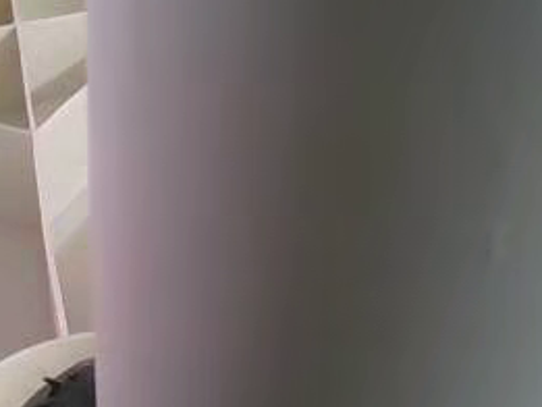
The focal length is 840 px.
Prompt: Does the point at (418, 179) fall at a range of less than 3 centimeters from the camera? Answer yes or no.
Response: no

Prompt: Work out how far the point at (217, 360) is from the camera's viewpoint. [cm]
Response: ~5.0 centimeters

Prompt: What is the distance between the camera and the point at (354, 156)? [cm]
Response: ~4.9 centimeters

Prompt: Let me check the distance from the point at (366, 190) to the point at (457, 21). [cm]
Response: ~1.0 centimeters

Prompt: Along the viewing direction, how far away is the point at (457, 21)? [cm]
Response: ~4.6 centimeters

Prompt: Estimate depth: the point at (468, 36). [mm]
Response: ~46 millimeters

